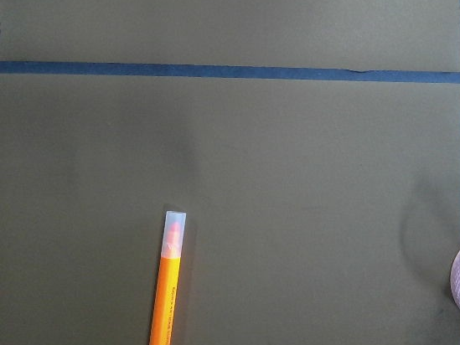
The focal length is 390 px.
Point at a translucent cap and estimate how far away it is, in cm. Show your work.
Position in the image: (176, 219)
Edge pixels: (170, 258), (176, 212)
Size in the image = sqrt((176 - 170)^2 + (258 - 212)^2) = 46 px
Actual size ≈ 3.7 cm
Distance = focal length * actual size / size in the image = 390 * 3.7 / 46 = 31.4 cm
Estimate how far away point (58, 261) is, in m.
0.307
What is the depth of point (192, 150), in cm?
32.2
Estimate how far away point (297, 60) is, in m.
0.335
